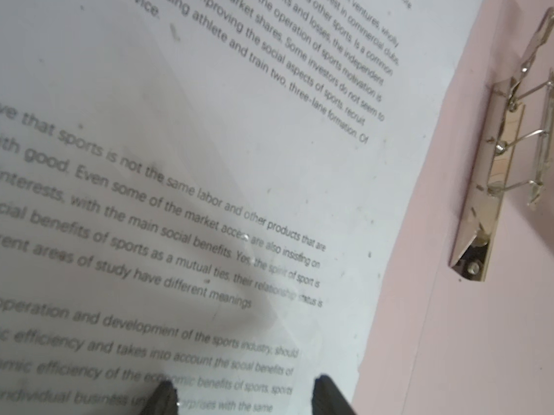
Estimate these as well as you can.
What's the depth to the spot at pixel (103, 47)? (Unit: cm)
7.6 centimetres

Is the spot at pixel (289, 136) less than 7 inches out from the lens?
yes

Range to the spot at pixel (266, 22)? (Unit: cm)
10.3 centimetres

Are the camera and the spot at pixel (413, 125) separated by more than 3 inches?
yes

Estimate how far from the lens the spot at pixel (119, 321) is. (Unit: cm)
8.3 centimetres

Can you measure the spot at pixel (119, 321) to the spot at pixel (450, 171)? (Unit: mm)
160 millimetres

